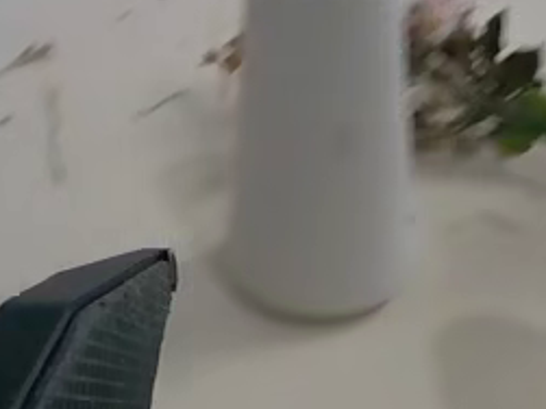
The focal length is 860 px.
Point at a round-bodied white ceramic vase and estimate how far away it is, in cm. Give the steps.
Pixel: (318, 249)
Edge pixels: (240, 132), (407, 132)
Apparent span = 407 - 240 = 167 px
Actual span: about 5.7 cm
Depth = focal length * actual span / apparent span = 860 * 5.7 / 167 = 29.4 cm
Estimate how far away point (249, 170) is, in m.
0.298
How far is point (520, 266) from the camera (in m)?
0.361
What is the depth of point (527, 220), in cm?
39.4
